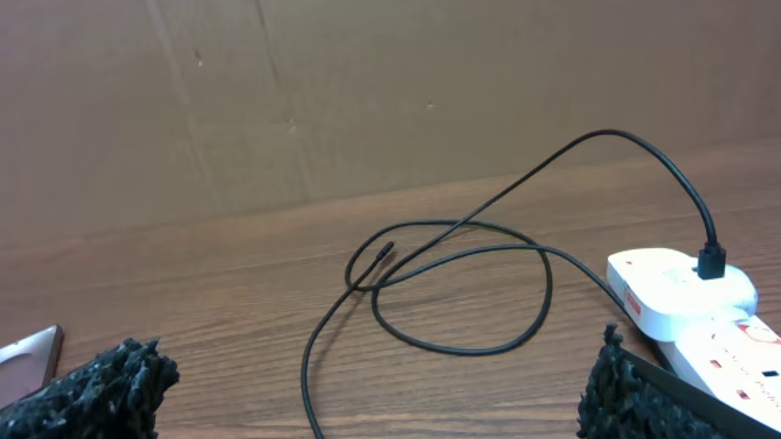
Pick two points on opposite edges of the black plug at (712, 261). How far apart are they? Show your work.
Physical size ~ 2.3 cm
Endpoints: (712, 244), (712, 278)
Size in pixels = 278 - 244 = 34 px
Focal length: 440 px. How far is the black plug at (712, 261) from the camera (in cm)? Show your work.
Depth = focal length * physical size / size in pixels = 440 * 2.3 / 34 = 29.8 cm
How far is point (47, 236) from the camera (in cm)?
71.9
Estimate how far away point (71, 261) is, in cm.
63.6
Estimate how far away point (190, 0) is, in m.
0.558
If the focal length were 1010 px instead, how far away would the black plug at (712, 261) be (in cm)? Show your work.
Depth = focal length * physical size / size in pixels = 1010 * 2.3 / 34 = 68.3 cm
